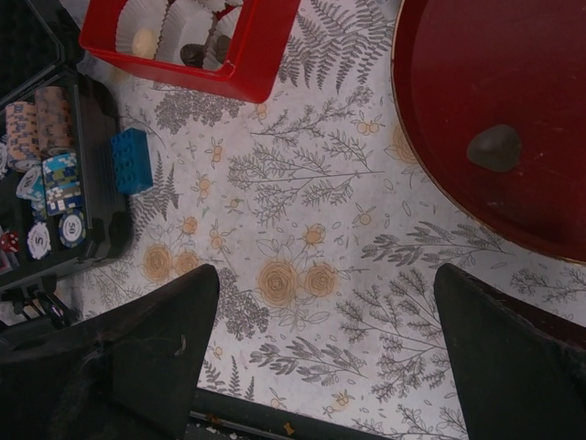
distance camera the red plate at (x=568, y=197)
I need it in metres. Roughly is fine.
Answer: 0.25
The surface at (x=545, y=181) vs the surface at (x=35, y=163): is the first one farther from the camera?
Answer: No
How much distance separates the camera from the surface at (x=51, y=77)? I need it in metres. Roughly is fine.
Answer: 0.46
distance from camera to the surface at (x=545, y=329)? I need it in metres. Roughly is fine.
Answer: 0.08
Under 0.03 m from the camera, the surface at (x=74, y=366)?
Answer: No
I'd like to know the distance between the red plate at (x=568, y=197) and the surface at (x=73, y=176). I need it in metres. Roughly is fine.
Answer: 0.44
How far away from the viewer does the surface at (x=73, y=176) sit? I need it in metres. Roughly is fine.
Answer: 0.42
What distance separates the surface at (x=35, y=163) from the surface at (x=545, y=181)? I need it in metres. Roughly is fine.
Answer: 0.50
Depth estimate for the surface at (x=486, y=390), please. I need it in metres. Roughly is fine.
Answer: 0.10
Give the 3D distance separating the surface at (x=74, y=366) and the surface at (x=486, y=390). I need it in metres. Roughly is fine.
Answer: 0.09
